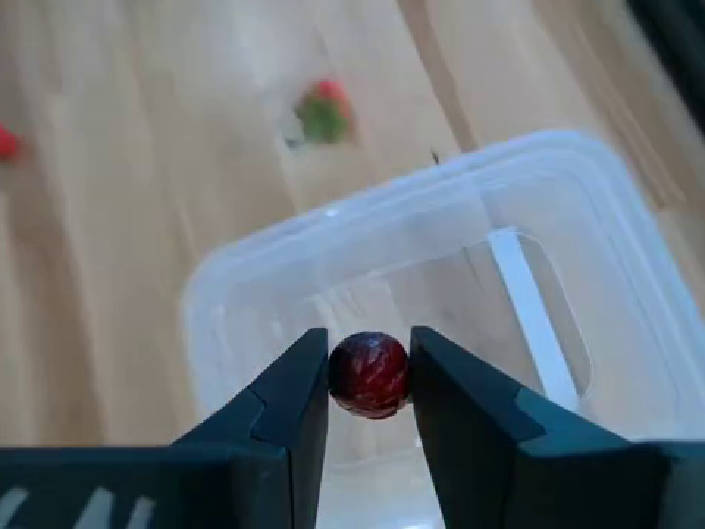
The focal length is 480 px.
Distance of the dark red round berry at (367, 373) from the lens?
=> Approx. 96 mm.
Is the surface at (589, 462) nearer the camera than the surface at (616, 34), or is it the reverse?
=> The surface at (589, 462).
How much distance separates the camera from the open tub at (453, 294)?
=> Approx. 217 mm.
